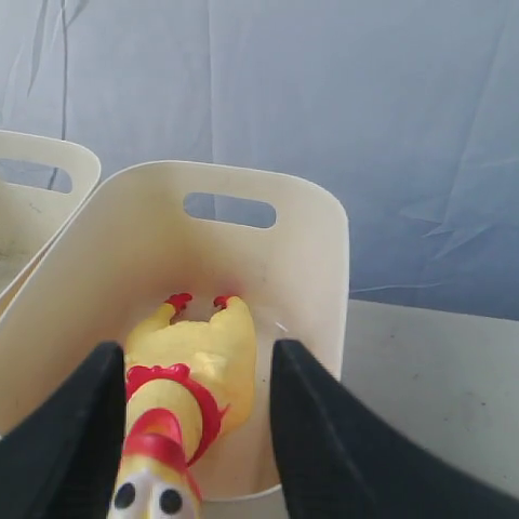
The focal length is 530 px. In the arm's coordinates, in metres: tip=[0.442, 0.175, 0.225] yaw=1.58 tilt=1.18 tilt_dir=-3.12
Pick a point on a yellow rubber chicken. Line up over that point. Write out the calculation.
Yellow rubber chicken: pixel (191, 368)
Spot straight below the gripper: (196, 448)
Offset right in the picture ≈ -0.002 m
Offset up in the picture ≈ 0.092 m
Picture right, in the arm's axes = (cos(yaw), sin(yaw)) = (cos(1.58), sin(1.58)) = (-0.009, 1.000)
Picture up, in the arm's axes = (-sin(yaw), cos(yaw)) = (-1.000, -0.009)
Move = offset right × picture right + offset up × picture up = -0.002 × (-0.009, 1.000) + 0.092 × (-1.000, -0.009) = (-0.092, -0.003) m
Target = tip + move = (0.442, 0.175) + (-0.092, -0.003) = (0.350, 0.172) m
Distance to move = √((-0.092)² + (-0.003)²) = 0.092 m
Lined up already (within 0.02 m)? 0.092 ≥ 0.02, so no
